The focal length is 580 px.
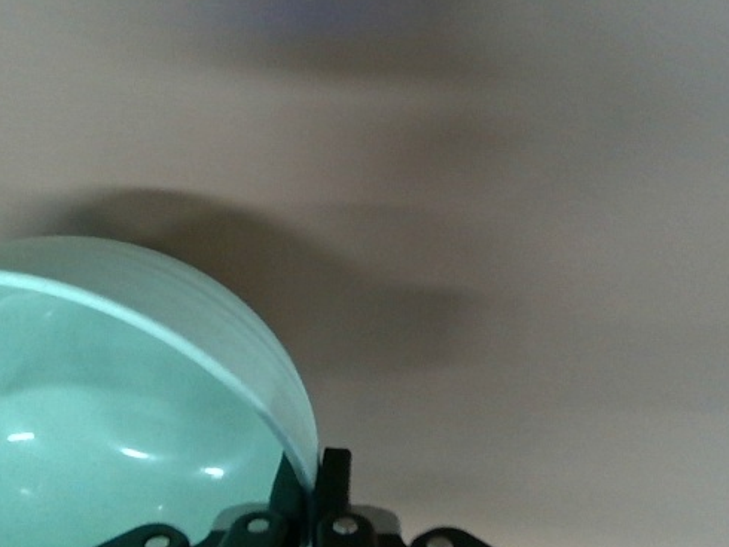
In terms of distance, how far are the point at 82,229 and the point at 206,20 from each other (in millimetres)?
78

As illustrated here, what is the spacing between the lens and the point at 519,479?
0.23 metres

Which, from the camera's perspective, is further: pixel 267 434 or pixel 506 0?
pixel 267 434

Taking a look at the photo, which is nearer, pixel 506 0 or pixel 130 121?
pixel 506 0

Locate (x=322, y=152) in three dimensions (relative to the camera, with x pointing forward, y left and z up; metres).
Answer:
(0.163, 0.012, 0.034)

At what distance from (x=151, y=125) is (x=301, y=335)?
0.267ft

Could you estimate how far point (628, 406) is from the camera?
0.671 ft

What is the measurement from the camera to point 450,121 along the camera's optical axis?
0.513 feet

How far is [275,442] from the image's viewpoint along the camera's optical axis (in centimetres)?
18.6

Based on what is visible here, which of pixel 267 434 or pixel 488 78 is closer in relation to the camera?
pixel 488 78

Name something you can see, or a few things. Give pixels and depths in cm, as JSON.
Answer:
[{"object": "green bowl", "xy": [73, 406], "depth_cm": 18.5}]

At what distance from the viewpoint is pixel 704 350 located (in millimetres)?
190

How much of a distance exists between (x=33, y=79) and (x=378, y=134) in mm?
96

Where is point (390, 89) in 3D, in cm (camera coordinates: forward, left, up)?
(15.3, -0.7, 4.9)

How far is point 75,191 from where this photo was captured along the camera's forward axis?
173 mm

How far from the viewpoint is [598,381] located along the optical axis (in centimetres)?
19.9

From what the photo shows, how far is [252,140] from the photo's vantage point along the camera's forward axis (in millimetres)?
162

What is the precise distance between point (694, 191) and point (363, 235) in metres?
0.10
